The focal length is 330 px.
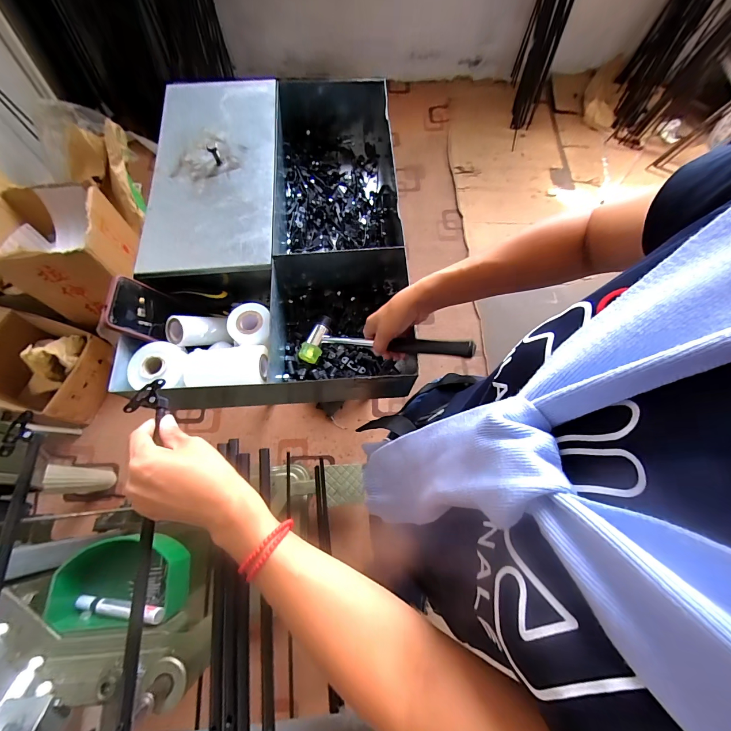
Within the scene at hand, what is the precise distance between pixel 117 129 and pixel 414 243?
1261 millimetres

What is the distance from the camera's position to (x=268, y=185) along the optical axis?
1.723ft

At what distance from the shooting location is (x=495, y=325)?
0.596 m

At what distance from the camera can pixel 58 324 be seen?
123.4 centimetres

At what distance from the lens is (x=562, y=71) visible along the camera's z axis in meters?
1.854

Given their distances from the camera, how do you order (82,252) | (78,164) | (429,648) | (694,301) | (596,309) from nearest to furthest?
1. (694,301)
2. (596,309)
3. (429,648)
4. (82,252)
5. (78,164)

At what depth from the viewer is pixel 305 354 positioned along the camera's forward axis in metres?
0.525

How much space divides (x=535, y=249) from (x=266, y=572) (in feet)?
1.298

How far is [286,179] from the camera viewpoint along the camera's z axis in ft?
2.178

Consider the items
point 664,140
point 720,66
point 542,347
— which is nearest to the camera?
point 542,347

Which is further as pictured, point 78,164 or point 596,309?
point 78,164

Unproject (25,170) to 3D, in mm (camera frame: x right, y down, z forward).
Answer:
(-1509, -864, 1455)

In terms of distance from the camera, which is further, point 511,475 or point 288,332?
point 288,332

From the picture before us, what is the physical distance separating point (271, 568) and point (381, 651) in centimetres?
9.6

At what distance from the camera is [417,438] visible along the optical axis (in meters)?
0.316

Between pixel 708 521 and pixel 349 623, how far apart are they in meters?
0.223

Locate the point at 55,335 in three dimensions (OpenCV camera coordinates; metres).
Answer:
(-1.222, -0.119, 1.294)

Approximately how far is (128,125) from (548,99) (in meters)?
2.439

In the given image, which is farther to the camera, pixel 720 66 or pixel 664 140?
pixel 664 140

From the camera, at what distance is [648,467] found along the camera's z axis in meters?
0.143

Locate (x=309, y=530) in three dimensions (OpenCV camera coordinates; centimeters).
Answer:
(-19.0, 55.7, 110.9)

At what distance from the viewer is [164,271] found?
1.557 ft

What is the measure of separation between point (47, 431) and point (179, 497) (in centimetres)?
131.9
